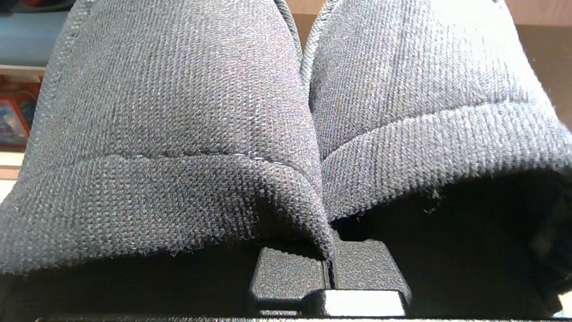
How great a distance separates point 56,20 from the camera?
2.620 feet

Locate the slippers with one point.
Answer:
(170, 103)
